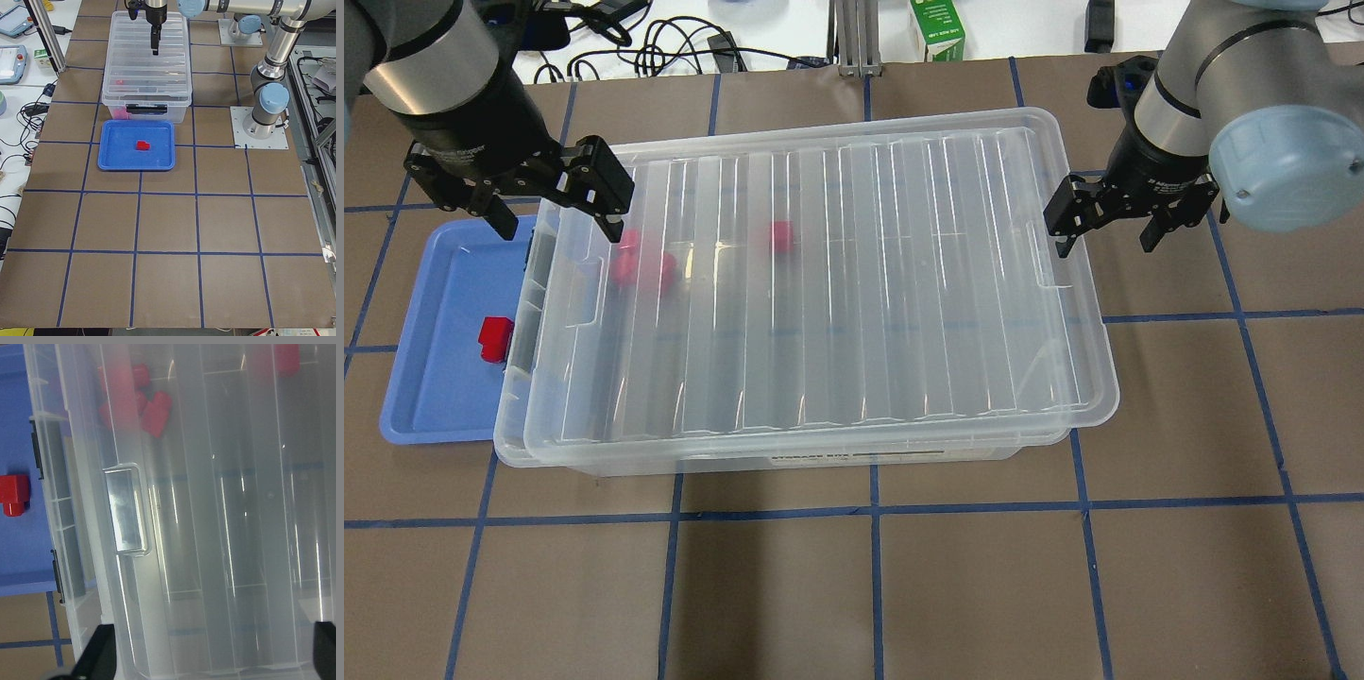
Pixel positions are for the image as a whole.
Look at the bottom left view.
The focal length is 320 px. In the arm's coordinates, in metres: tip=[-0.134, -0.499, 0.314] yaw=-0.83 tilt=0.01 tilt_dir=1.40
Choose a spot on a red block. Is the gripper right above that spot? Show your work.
Red block: at (12, 492)
Going straight down, the gripper lands at: (198, 529)
Gap right in the picture ≈ -0.249 m
Gap up in the picture ≈ 0.060 m
Picture right, in the arm's axes = (cos(yaw), sin(yaw)) = (cos(-0.83), sin(-0.83)) = (0.675, -0.738)
Picture up, in the arm's axes = (-sin(yaw), cos(yaw)) = (0.738, 0.675)
Move = gap right × picture right + gap up × picture up = -0.249 × (0.675, -0.738) + 0.060 × (0.738, 0.675) = (-0.124, 0.224) m
Goal = tip + move = (-0.134, -0.499) + (-0.124, 0.224) = (-0.258, -0.275) m
Distance to move = √((-0.124)² + 0.224²) = 0.256 m
Lined up (within 0.02 m)? 0.256 ≥ 0.02, so no
